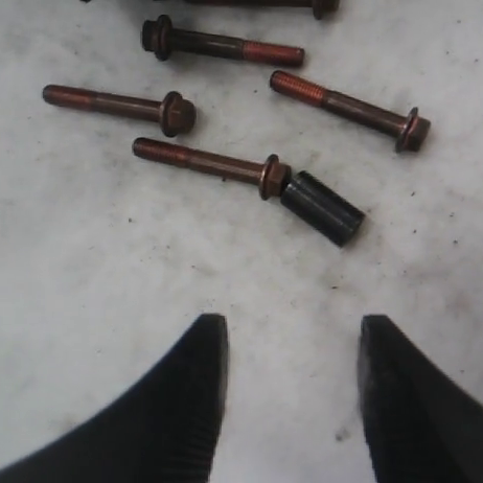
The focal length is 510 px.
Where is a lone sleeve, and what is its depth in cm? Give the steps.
Pixel: (322, 207)
Edge pixels: (288, 184), (356, 233)
Span in pixels = sqrt((356 - 288)^2 + (233 - 184)^2) = 84 px
Physical span ≈ 3.6 cm
Distance = focal length * physical span / span in pixels = 510 * 3.6 / 84 = 21.9 cm
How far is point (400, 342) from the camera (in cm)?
10.1
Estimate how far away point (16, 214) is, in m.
0.244
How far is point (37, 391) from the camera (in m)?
0.231
